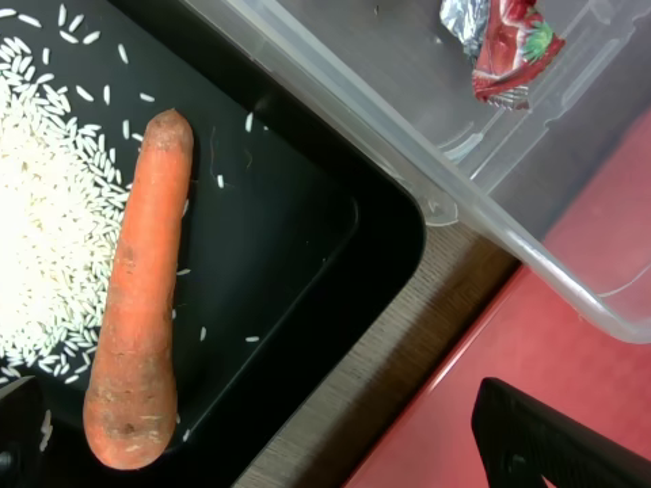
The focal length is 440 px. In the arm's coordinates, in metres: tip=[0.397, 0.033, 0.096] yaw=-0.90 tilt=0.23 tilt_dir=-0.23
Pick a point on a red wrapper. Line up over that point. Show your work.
Red wrapper: at (524, 45)
Where the gripper would land: (220, 249)
Error right in the image ≈ 0.108 m
Error up in the image ≈ 0.083 m
Image right, in the arm's axes = (cos(yaw), sin(yaw)) = (cos(-0.90), sin(-0.90)) = (0.622, -0.783)
Image up, in the arm's axes = (-sin(yaw), cos(yaw)) = (0.783, 0.622)
Move = error right × image right + error up × image up = 0.108 × (0.622, -0.783) + 0.083 × (0.783, 0.622) = (0.132, -0.033) m
Target = tip + move = (0.397, 0.033) + (0.132, -0.033) = (0.529, 0.000) m
Length of the move = √(0.132² + (-0.033)²) = 0.136 m
Lined up before the move (within 0.02 m)? 0.136 ≥ 0.02, so no
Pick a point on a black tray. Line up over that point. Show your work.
Black tray: at (304, 237)
Where the gripper would land: (220, 249)
Error right in the image ≈ 0.037 m
Error up in the image ≈ 0.004 m
Image right, in the arm's axes = (cos(yaw), sin(yaw)) = (cos(-0.90), sin(-0.90)) = (0.622, -0.783)
Image up, in the arm's axes = (-sin(yaw), cos(yaw)) = (0.783, 0.622)
Move = error right × image right + error up × image up = 0.037 × (0.622, -0.783) + 0.004 × (0.783, 0.622) = (0.026, -0.026) m
Target = tip + move = (0.397, 0.033) + (0.026, -0.026) = (0.423, 0.007) m
Length of the move = √(0.026² + (-0.026)²) = 0.037 m
Lined up before the move (within 0.02 m)? 0.037 ≥ 0.02, so no
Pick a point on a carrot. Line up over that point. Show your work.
Carrot: at (129, 411)
Where the gripper would land: (220, 249)
Error right in the image ≈ -0.039 m
Error up in the image ≈ -0.054 m
Image right, in the arm's axes = (cos(yaw), sin(yaw)) = (cos(-0.90), sin(-0.90)) = (0.622, -0.783)
Image up, in the arm's axes = (-sin(yaw), cos(yaw)) = (0.783, 0.622)
Move = error right × image right + error up × image up = -0.039 × (0.622, -0.783) + (-0.054) × (0.783, 0.622) = (-0.067, -0.003) m
Target = tip + move = (0.397, 0.033) + (-0.067, -0.003) = (0.330, 0.030) m
Length of the move = √((-0.067)² + (-0.003)²) = 0.067 m
Lined up before the move (within 0.02 m)? 0.067 ≥ 0.02, so no
